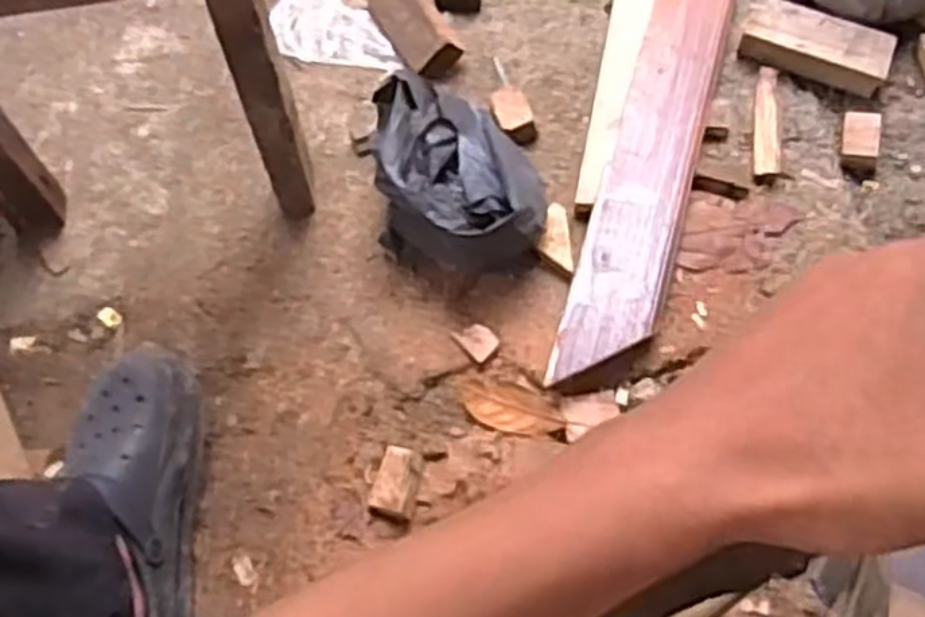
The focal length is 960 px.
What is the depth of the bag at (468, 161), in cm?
96.3
